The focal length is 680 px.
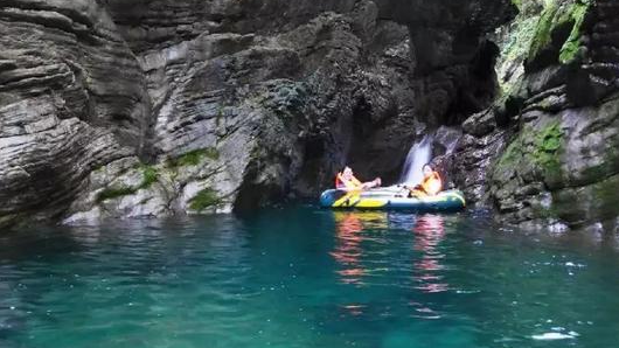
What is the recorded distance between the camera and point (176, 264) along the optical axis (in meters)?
9.06

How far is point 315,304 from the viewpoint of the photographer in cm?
691

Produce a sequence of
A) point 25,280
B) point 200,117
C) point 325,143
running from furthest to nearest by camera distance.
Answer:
point 325,143 > point 200,117 > point 25,280

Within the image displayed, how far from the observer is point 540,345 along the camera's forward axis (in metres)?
5.46

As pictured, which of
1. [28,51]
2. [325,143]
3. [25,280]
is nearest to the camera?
[25,280]

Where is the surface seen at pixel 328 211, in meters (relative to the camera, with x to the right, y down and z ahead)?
(0.52, 1.02, 18.14)

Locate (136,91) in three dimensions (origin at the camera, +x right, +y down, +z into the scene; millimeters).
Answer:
(-4440, -2100, 17497)

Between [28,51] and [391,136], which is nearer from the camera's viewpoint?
[28,51]

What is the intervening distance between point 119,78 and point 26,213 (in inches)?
199

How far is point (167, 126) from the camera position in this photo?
1840 cm

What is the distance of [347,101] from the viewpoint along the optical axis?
2400 centimetres

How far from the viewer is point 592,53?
13571 millimetres

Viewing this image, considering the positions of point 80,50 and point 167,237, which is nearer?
point 167,237

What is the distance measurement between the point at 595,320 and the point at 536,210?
8.09m

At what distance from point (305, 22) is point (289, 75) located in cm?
194

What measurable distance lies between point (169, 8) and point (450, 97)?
15.4 meters

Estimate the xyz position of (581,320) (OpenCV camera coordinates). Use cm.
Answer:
(251, 135, 621)

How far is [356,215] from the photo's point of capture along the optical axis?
1737 centimetres

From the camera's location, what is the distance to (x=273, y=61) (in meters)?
20.8

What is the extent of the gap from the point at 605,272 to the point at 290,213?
10.4 metres

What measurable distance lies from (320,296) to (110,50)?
1140cm

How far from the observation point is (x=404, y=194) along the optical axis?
59.9 feet

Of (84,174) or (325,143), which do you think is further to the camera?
(325,143)
